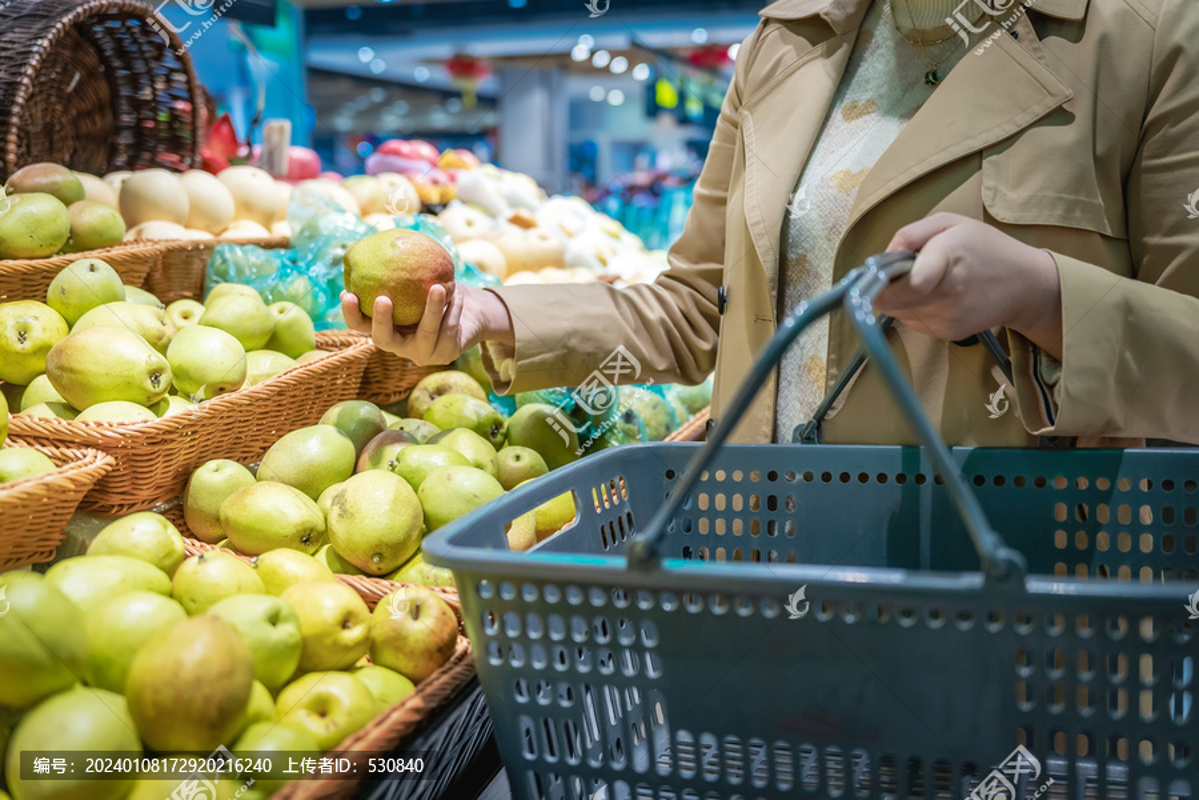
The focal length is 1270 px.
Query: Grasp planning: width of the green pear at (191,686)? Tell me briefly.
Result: About 8.6 centimetres, judging by the image.
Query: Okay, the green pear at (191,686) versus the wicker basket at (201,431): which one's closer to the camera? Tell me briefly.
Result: The green pear, it seems.
